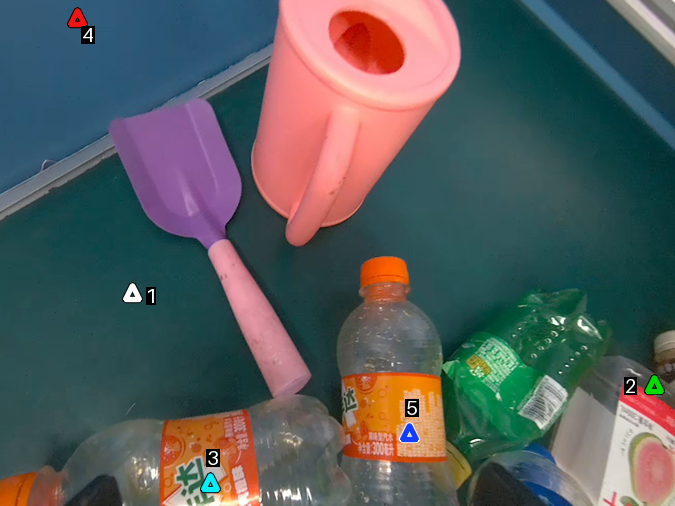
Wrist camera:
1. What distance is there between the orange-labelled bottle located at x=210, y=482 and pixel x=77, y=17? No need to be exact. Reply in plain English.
The actual distance between the orange-labelled bottle located at x=210, y=482 and pixel x=77, y=17 is close to 25 centimetres.
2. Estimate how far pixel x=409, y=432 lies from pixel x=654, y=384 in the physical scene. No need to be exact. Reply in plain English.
The distance of pixel x=654, y=384 from pixel x=409, y=432 is about 20 centimetres.
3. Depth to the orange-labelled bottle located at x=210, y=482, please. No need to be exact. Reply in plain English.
In this image, the depth of the orange-labelled bottle located at x=210, y=482 is roughly 14 centimetres.
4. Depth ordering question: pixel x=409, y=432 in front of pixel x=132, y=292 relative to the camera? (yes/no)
Yes.
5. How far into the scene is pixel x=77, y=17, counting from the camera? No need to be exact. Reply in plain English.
From the lens, pixel x=77, y=17 is about 20 centimetres away.
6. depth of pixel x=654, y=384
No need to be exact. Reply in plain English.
The distance from the camera to pixel x=654, y=384 comes out to 27 centimetres.
